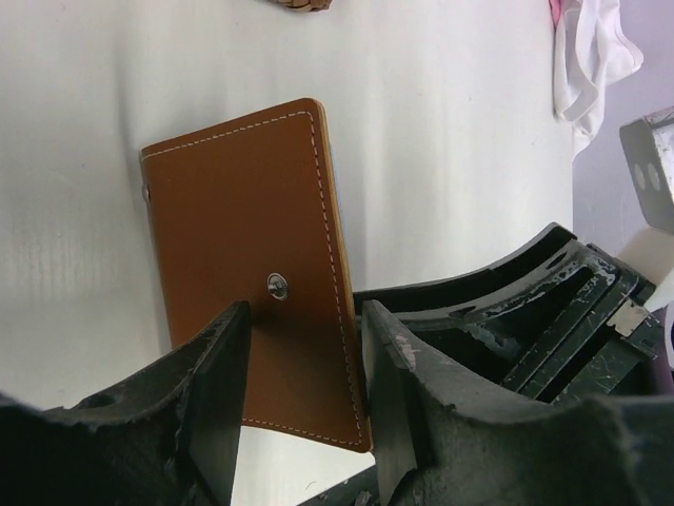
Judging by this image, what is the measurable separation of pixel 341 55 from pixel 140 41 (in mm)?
119

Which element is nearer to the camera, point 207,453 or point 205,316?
point 207,453

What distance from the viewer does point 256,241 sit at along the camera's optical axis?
13.7 centimetres

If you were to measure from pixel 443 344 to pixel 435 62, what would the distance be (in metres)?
0.244

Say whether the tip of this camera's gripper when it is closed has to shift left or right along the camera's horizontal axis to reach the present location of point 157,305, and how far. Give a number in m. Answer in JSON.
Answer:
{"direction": "left", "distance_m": 0.059}

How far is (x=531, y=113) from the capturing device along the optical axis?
18.76 inches

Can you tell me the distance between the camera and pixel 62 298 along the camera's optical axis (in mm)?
145

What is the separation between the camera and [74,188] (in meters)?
0.148

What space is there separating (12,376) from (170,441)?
0.108m

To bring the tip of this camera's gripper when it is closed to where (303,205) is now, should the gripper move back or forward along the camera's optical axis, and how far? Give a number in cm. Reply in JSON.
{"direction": "back", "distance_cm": 2.2}

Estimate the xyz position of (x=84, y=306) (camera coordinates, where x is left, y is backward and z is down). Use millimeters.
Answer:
(87, -151, 18)

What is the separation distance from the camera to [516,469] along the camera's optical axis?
0.046 m

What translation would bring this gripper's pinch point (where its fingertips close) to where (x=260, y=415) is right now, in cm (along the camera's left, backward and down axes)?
(1.5, -0.1, 3.5)

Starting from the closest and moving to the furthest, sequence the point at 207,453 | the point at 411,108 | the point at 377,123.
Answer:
the point at 207,453
the point at 377,123
the point at 411,108

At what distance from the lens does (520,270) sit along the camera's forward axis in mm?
194

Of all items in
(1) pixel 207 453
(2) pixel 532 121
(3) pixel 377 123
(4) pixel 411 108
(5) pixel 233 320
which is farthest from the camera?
(2) pixel 532 121

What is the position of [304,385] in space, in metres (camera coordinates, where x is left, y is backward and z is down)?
(0.010, -0.139, 0.041)

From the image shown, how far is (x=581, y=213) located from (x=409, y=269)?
43.4 cm

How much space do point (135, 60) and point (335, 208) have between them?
10.3cm

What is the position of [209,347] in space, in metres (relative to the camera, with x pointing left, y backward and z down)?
(0.029, -0.100, 0.021)

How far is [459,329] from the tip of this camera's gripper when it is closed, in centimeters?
5.1

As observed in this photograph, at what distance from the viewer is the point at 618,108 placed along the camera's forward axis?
61.9 centimetres

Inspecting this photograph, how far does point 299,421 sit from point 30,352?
0.290ft

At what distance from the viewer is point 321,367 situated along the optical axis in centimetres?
13.4

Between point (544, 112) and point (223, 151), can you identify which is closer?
point (223, 151)

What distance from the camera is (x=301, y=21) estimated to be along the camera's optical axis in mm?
229
